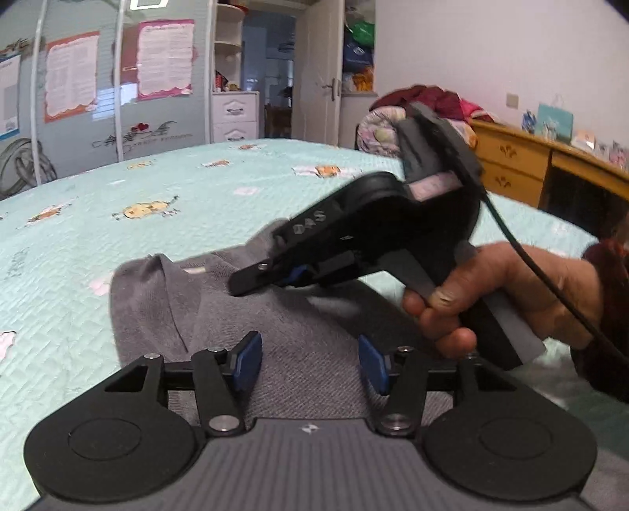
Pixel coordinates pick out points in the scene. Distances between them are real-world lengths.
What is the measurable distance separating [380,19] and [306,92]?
1.066 metres

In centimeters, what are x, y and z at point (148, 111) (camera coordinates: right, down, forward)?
(-112.2, -106.8, 158.8)

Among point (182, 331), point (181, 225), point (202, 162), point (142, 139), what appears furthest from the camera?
point (142, 139)

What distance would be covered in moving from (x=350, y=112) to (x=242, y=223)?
233.8 cm

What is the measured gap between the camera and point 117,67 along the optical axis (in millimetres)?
1295

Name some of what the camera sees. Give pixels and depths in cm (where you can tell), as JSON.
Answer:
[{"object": "mint quilted bedspread", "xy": [165, 184], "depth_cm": 63.5}, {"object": "grey knit garment", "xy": [157, 302]}, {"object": "wooden desk", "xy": [530, 165], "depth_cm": 95.9}, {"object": "open doorway", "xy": [271, 79], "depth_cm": 397.5}]

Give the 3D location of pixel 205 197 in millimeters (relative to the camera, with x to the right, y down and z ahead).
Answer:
(-211, -139, 546)

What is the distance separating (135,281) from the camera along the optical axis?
0.859 ft

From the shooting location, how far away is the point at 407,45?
5.551ft

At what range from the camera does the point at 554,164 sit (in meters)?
0.857

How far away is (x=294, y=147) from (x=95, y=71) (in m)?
1.621

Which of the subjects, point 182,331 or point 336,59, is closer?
point 182,331

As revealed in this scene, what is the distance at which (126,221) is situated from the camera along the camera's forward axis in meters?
0.438

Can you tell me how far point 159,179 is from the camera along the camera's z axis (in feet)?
2.210

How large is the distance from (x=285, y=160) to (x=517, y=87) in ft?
5.128

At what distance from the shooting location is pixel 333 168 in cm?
78.3

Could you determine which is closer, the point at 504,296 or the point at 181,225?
the point at 504,296

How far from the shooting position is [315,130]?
8.468 feet
